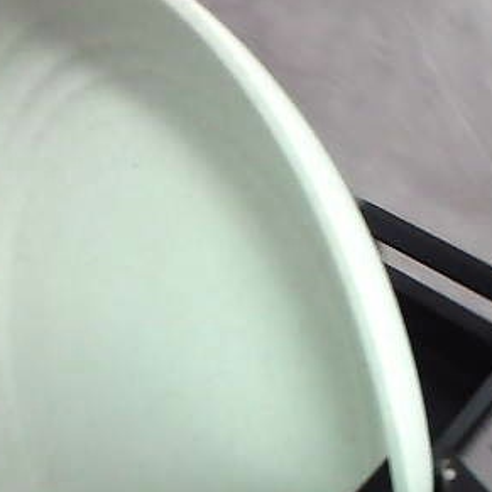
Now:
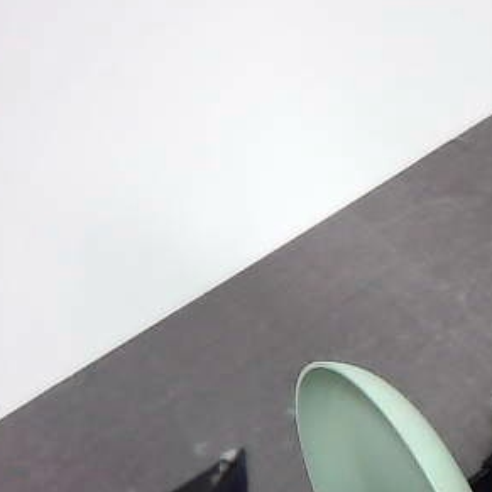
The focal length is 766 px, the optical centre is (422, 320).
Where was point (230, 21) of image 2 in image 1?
out of view
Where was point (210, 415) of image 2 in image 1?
out of view
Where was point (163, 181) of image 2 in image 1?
out of view
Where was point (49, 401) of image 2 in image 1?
out of view
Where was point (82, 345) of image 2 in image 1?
out of view
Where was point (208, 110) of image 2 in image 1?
out of view
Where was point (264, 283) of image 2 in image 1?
out of view
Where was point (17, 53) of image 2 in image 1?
out of view
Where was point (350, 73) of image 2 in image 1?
out of view
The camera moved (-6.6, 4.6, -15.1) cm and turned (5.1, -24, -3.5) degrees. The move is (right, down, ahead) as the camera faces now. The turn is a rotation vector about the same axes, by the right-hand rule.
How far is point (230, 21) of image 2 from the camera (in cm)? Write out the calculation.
In image 1: out of view, so can't triangulate
Depth: about 71.3 cm
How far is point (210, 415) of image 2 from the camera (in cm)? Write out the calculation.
In image 1: out of view, so can't triangulate
Depth: about 68.4 cm
